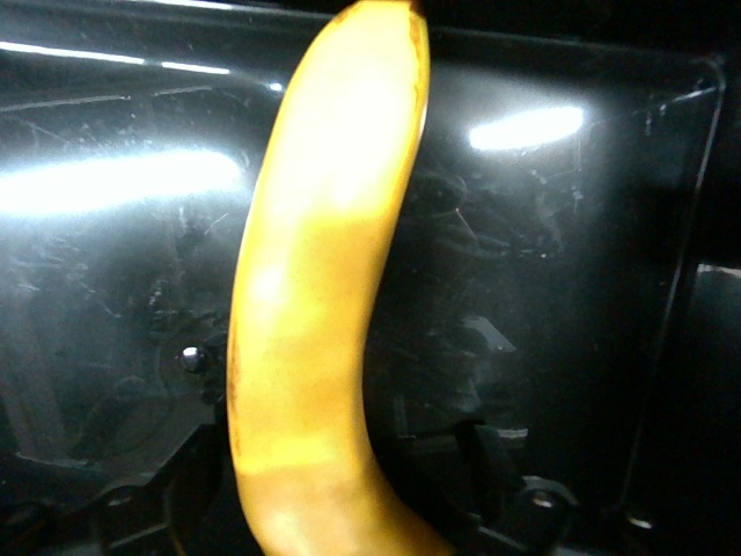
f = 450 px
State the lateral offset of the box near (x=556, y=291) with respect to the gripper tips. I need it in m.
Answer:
right 0.07 m
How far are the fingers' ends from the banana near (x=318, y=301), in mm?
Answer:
85 mm
